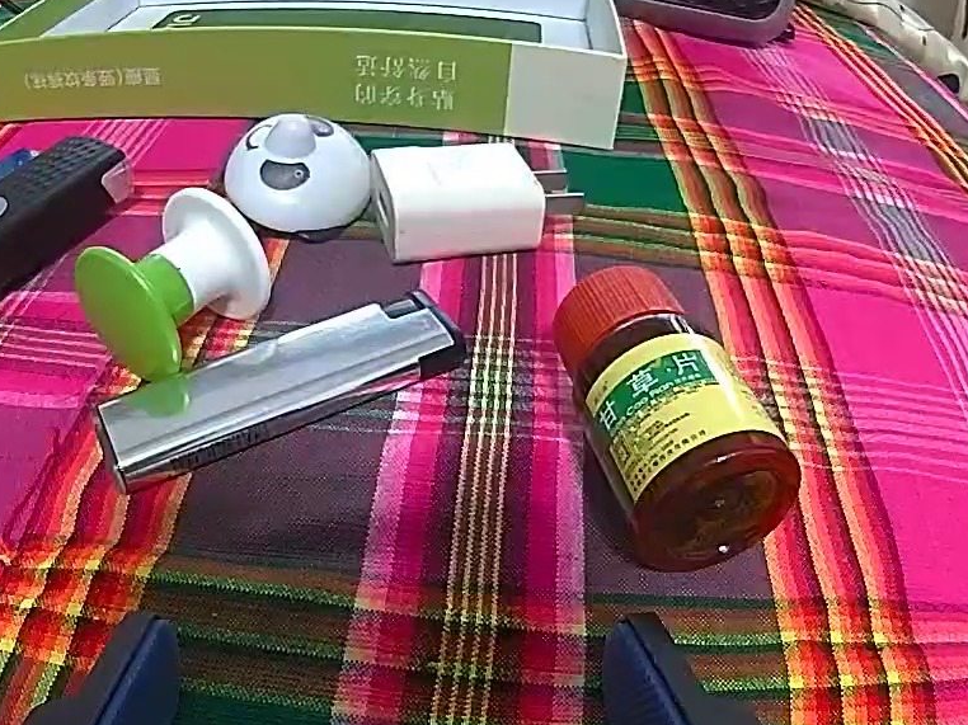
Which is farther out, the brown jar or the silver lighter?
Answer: the silver lighter
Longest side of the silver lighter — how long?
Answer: 0.075 metres
